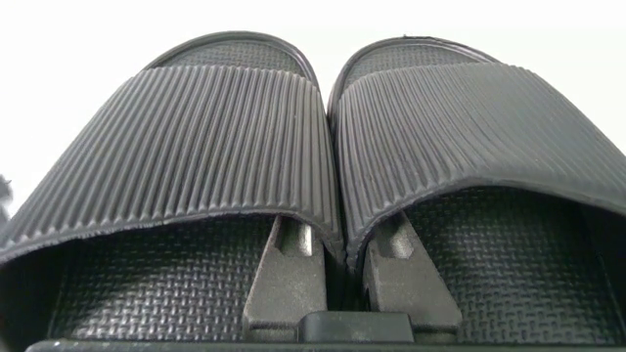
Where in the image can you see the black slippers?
[225,147]

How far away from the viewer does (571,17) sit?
33.3cm

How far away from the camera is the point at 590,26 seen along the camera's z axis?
0.32 m
